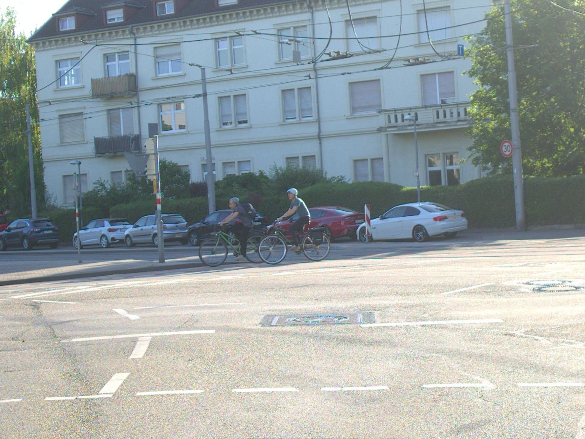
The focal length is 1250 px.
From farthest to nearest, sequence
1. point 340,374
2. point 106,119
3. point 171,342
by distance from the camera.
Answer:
point 106,119
point 171,342
point 340,374

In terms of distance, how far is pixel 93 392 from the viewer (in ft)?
32.0

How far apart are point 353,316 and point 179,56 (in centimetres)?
6404

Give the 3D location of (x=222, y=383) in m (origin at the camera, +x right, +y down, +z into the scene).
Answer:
(-0.56, 1.29, 9.91)

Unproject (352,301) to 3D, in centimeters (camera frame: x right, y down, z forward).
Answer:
(79, 107, 1638)

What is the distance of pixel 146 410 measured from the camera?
28.8 ft

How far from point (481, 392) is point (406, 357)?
1.83m

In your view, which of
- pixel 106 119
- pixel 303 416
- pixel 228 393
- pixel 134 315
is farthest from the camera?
pixel 106 119

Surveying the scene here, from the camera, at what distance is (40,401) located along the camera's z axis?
31.2 feet

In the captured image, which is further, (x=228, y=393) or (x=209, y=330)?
(x=209, y=330)

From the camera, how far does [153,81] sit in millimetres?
77902

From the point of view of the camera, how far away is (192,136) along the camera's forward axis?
7659cm

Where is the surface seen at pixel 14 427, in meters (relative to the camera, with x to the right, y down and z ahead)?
(-1.86, 1.38, 8.39)

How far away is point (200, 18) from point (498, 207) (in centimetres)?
3414

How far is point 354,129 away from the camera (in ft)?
233

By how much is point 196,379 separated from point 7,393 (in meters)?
1.48

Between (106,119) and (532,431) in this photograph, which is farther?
(106,119)

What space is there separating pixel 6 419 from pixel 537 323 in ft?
21.2

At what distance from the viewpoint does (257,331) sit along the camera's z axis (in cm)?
1321

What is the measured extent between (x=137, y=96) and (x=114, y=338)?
6640 cm

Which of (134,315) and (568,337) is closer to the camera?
(568,337)

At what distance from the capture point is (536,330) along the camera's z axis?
12.6 metres

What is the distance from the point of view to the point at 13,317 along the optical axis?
16182mm
